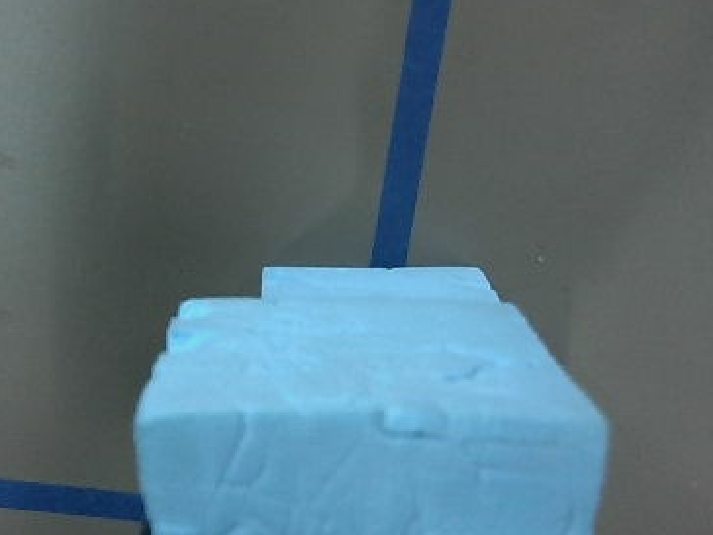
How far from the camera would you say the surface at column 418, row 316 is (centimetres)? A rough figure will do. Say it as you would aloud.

seventeen centimetres

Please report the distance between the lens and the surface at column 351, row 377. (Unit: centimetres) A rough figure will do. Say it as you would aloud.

fourteen centimetres

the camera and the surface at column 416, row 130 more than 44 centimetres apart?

no

